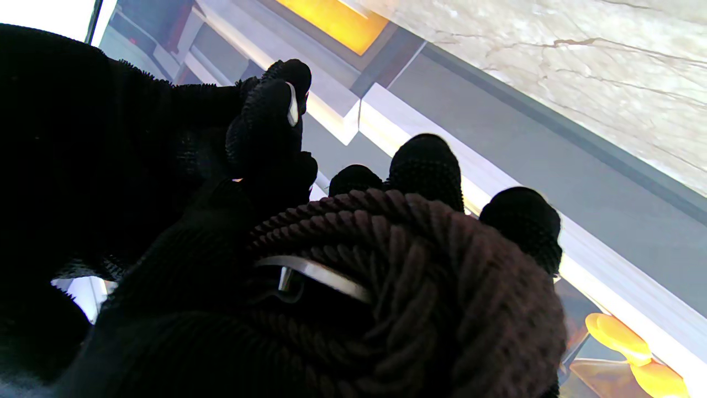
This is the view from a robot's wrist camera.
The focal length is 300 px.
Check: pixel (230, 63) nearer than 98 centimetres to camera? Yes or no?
Yes.
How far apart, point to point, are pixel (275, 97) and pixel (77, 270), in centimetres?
9.4 centimetres.
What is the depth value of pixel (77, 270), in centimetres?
10.7 centimetres.
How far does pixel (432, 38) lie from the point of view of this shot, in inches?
15.8 inches.
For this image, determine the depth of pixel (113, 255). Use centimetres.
11.4 centimetres.
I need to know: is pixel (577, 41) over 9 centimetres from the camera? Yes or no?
Yes.
